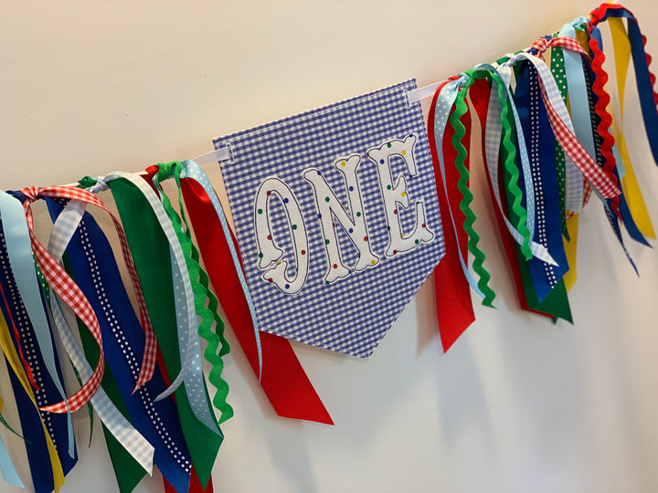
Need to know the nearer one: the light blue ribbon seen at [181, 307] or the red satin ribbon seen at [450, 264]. the light blue ribbon
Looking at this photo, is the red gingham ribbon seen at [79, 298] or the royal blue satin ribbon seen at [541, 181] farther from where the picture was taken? the royal blue satin ribbon
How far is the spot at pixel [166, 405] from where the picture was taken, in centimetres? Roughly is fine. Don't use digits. seventy-two centimetres
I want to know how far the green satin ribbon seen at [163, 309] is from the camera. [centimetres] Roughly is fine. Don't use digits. seventy centimetres
